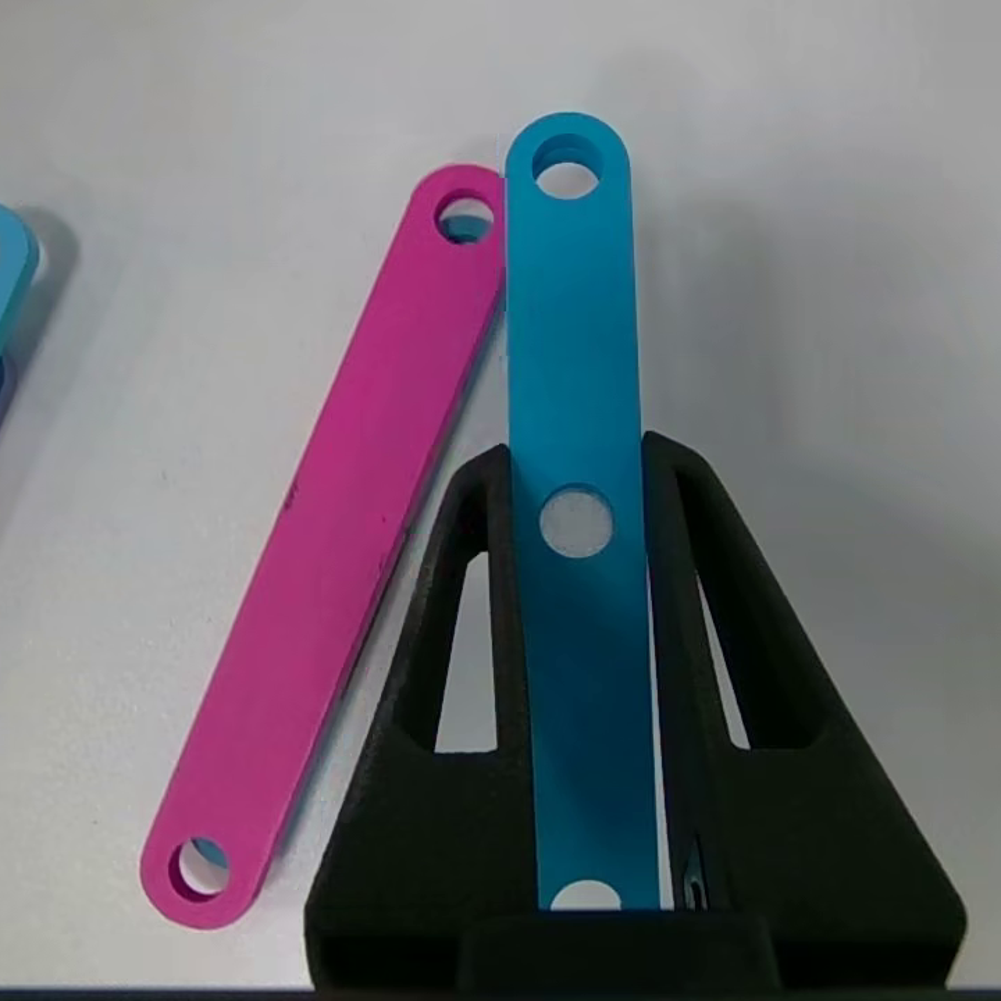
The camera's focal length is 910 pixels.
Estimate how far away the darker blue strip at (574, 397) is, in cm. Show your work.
Physical size ≈ 10.6 cm
Edge pixels: (559, 113), (600, 879)
Apparent size = √((600 − 559)² + (879 − 113)²) = 767 px
Depth = focal length × physical size / apparent size = 910 × 10.6 / 767 = 12.6 cm
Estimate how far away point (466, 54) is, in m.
0.163
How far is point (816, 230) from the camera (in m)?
0.155
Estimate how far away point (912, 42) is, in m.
0.157
